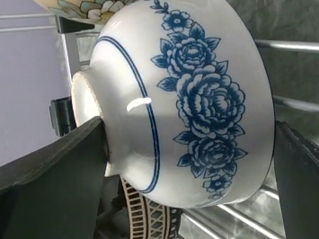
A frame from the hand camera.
Does the spot at (16, 210) or the dark patterned bowl @ (132, 224) sit farther from the camera?
A: the spot at (16, 210)
B: the dark patterned bowl @ (132, 224)
B
Does the spot at (36, 145) or the spot at (106, 193) sit farther from the camera?
A: the spot at (106, 193)
B: the spot at (36, 145)
B
Does the spot at (232, 135) or the spot at (269, 217) sit farther from the camera?
A: the spot at (269, 217)
B: the spot at (232, 135)
A
